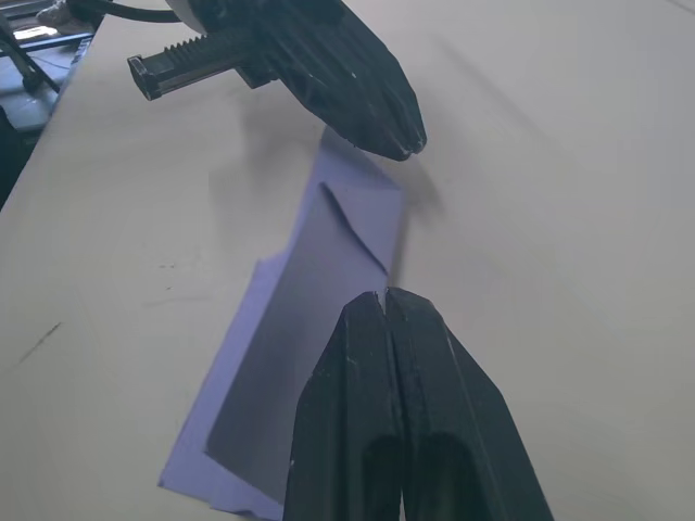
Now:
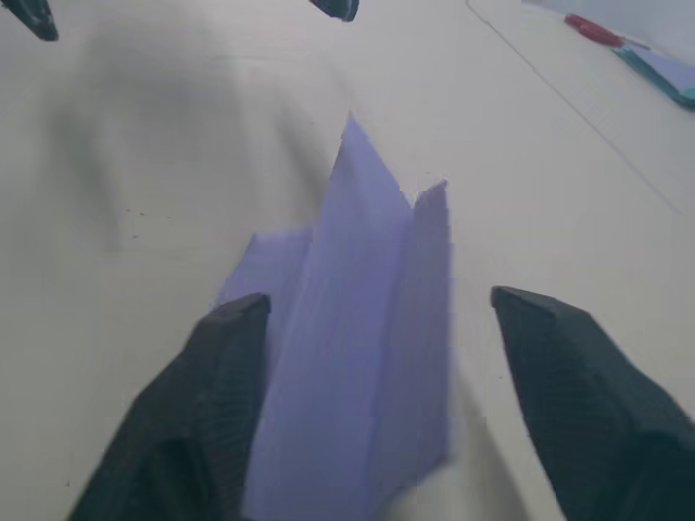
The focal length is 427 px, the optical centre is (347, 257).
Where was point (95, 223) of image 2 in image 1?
[165, 275]
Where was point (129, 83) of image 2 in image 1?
[175, 143]
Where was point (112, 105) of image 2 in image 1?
[165, 169]
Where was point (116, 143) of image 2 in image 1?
[172, 201]
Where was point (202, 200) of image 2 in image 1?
[246, 229]
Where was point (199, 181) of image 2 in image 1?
[241, 213]
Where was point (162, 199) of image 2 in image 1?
[213, 239]
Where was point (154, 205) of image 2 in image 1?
[208, 246]
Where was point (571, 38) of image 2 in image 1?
out of view
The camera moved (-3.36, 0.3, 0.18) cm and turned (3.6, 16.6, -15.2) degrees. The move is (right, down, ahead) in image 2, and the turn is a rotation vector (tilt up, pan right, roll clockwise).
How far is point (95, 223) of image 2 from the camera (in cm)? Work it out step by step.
In image 1: (165, 275)
Lens distortion: small
With the camera's turn undone = (165, 275) rotated by (-3.6, -16.6, 15.2) degrees = (-8, 231)
Shift in x = -8 - 95 = -103 px
Pixels from centre = -8 - 347 = -355 px
Depth = (focal length · move right - pixels from centre · move ahead) / shift = (427 · (-3.36) - (-355) · 0.18) / (-103) = (-1434.72 - (-63.9)) / (-103) = -1370.82 / (-103) = 13.3 cm
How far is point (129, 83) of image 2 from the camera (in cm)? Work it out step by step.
In image 1: (175, 143)
Lens distortion: small
With the camera's turn undone = (175, 143) rotated by (-3.6, -16.6, 15.2) degrees = (55, 90)
Shift in x = 55 - 129 = -74 px
Pixels from centre = 55 - 347 = -292 px
Depth = (focal length · move right - pixels from centre · move ahead) / shift = (427 · (-3.36) - (-292) · 0.18) / (-74) = (-1434.72 - (-52.56)) / (-74) = -1382.16 / (-74) = 18.7 cm
